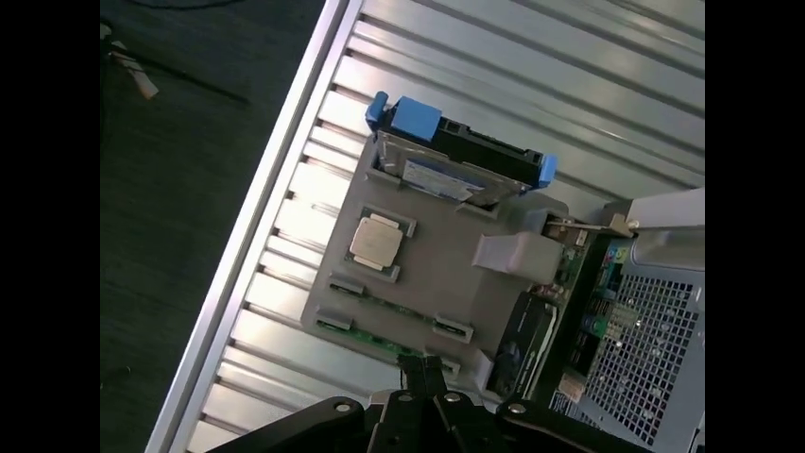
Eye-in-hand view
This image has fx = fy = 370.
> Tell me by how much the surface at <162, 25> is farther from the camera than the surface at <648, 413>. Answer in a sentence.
The surface at <162, 25> is more remote from the camera than the surface at <648, 413> by 1002 mm.
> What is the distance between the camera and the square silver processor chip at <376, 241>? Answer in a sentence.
The square silver processor chip at <376, 241> appears at a camera distance of 357 mm.
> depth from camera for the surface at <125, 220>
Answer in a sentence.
The picture puts the surface at <125, 220> at a depth of 1216 mm.
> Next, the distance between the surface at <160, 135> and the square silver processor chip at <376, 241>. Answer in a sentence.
The direct distance between the surface at <160, 135> and the square silver processor chip at <376, 241> works out to 1217 mm.
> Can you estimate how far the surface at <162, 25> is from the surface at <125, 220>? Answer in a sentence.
Going straight from the surface at <125, 220> to the surface at <162, 25> covers 671 mm.
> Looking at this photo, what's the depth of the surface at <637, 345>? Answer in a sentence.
Seen from the camera, the surface at <637, 345> lies at a depth of 285 mm.
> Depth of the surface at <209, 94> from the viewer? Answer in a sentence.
The estimated depth of the surface at <209, 94> from the camera is 1236 mm.
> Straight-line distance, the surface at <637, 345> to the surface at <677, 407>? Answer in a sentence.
The segment joining the surface at <637, 345> and the surface at <677, 407> has a length of 60 mm.
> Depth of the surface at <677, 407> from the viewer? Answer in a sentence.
The depth of the surface at <677, 407> is 229 mm.
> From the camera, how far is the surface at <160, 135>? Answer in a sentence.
From the lens, the surface at <160, 135> is about 1229 mm away.
